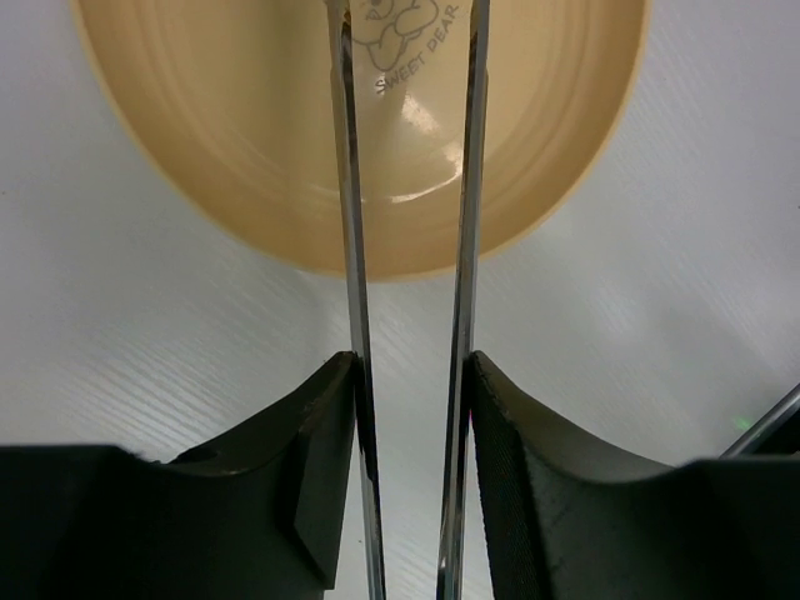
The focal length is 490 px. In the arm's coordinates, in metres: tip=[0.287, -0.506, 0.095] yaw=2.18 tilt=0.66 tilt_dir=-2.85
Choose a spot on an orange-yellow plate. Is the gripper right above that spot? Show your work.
Orange-yellow plate: pixel (218, 84)
Spot straight below the gripper: (372, 304)
Error right in the picture ≈ -0.056 m
Error up in the picture ≈ 0.089 m
Picture right, in the arm's axes = (cos(yaw), sin(yaw)) = (cos(2.18), sin(2.18)) = (-0.572, 0.820)
Picture up, in the arm's axes = (-sin(yaw), cos(yaw)) = (-0.820, -0.572)
Move = error right * picture right + error up * picture up = -0.056 * (-0.572, 0.820) + 0.089 * (-0.820, -0.572) = (-0.041, -0.097) m
New position = tip + move = (0.287, -0.506) + (-0.041, -0.097) = (0.246, -0.603) m
Distance to move = sqrt((-0.041)^2 + (-0.097)^2) = 0.105 m
Lined up (within 0.02 m)? 0.105 >= 0.02, so no
